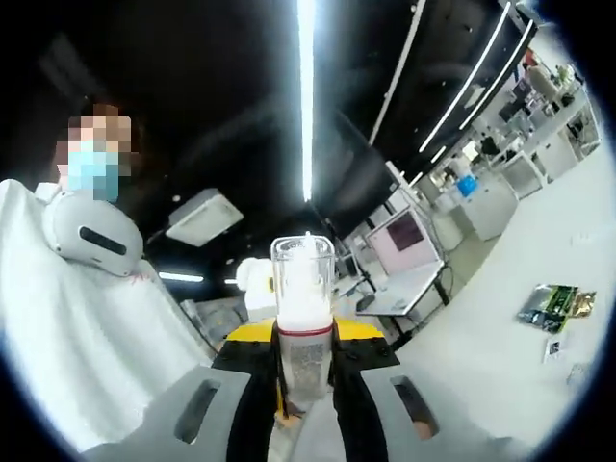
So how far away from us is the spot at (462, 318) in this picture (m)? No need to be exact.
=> The depth at the spot at (462, 318) is 0.4 meters.
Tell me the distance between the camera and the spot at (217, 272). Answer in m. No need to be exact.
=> From the viewpoint of this photo, the spot at (217, 272) is 5.0 meters away.
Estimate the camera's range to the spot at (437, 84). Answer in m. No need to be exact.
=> From the lens, the spot at (437, 84) is about 2.5 meters away.
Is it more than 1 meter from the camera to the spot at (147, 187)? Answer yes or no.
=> yes
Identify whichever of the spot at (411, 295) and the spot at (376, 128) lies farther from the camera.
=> Given the spot at (411, 295) and the spot at (376, 128), the farther one from the lens is the spot at (376, 128).
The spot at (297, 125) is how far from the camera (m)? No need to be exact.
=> The camera is separated from the spot at (297, 125) by 2.3 meters.
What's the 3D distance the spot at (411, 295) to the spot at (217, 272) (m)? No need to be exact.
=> distance from the spot at (411, 295) to the spot at (217, 272) is roughly 5.3 meters
